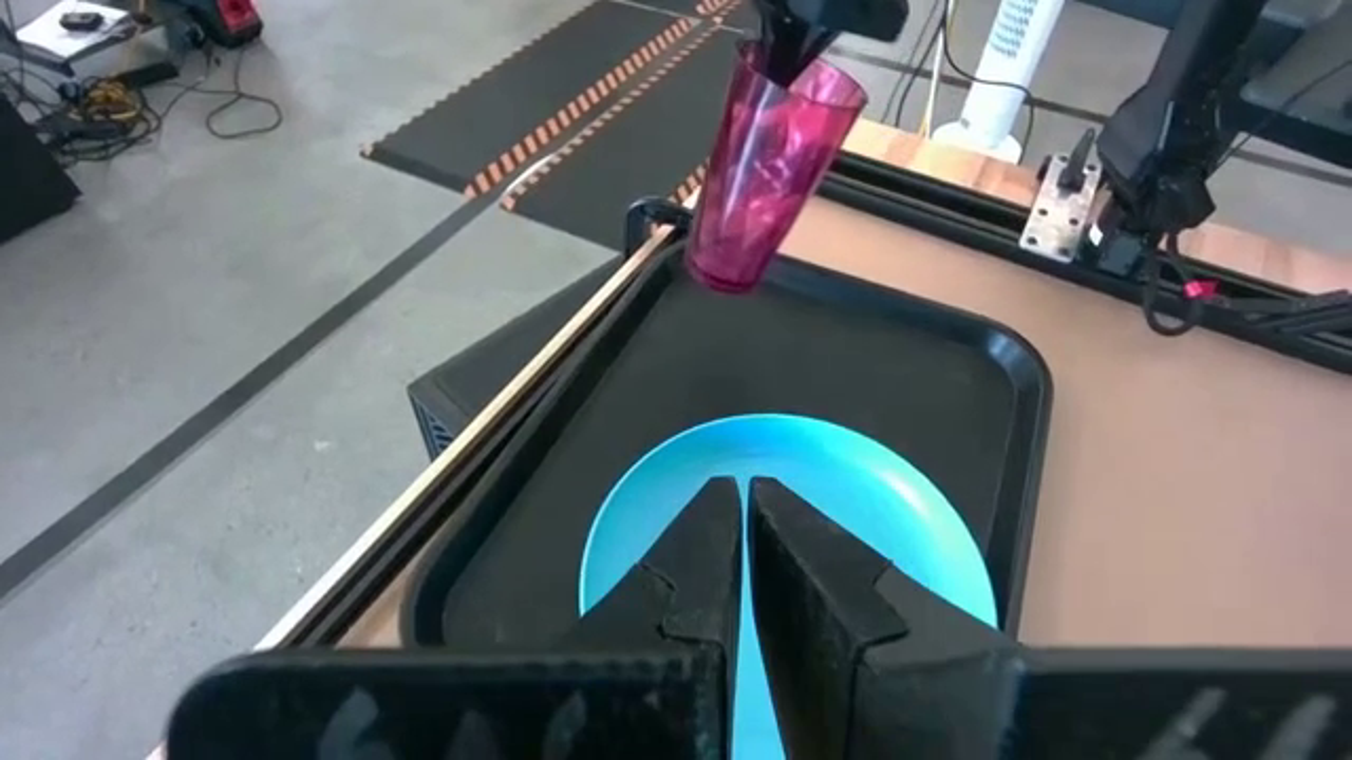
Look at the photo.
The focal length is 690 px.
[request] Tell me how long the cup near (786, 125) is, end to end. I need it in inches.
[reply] 6.0
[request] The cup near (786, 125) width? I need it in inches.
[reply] 2.9
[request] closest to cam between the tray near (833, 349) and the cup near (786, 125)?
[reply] cup
